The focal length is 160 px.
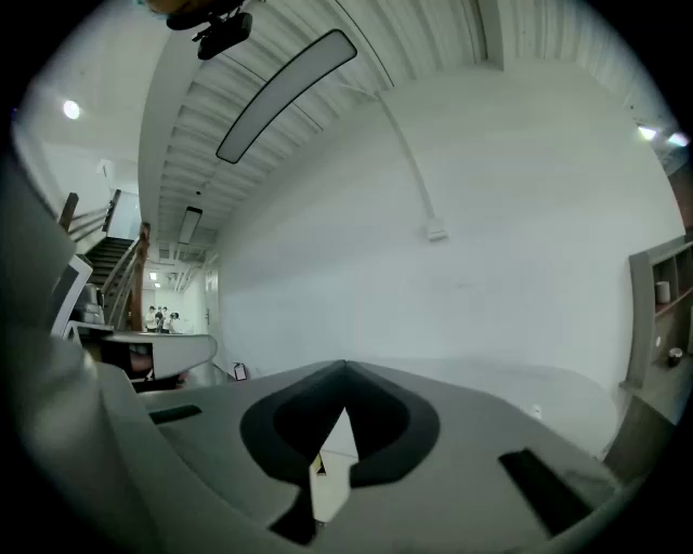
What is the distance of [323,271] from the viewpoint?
3.432 ft

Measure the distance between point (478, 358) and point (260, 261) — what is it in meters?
1.758

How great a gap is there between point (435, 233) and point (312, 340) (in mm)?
959

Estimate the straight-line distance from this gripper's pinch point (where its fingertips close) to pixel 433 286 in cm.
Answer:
71.7

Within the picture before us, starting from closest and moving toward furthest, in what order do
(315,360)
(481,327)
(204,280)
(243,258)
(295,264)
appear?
(481,327)
(315,360)
(295,264)
(243,258)
(204,280)

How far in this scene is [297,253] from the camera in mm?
1198

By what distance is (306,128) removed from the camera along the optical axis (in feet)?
3.776

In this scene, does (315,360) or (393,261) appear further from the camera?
(315,360)

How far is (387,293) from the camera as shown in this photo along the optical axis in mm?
809

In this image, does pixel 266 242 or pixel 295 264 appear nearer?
pixel 295 264

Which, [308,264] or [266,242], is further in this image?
[266,242]

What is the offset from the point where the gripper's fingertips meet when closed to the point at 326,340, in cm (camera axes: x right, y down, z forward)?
(-11.1, 35.4, 86.6)

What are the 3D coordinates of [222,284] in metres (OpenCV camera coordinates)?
(-1.775, 0.129, 2.030)

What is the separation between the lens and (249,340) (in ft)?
4.873

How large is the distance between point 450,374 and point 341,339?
0.592 m

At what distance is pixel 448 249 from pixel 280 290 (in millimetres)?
1180

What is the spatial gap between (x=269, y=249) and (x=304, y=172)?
761mm

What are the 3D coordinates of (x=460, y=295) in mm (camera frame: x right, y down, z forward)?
(505, 91, 625)

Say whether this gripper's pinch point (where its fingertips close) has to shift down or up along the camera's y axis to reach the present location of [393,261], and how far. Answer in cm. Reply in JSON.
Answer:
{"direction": "up", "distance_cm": 12.3}

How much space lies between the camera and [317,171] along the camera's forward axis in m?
1.172

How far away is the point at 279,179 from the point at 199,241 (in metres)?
2.152

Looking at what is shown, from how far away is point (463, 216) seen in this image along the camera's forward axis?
2.090 ft

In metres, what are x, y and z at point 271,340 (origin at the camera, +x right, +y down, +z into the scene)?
(-0.639, 0.563, 1.281)

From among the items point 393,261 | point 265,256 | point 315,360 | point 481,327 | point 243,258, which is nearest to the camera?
point 481,327

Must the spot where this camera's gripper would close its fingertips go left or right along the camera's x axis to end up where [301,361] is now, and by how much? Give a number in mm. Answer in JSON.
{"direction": "left", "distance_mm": 307}

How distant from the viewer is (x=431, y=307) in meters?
0.687

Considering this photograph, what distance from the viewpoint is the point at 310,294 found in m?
1.085
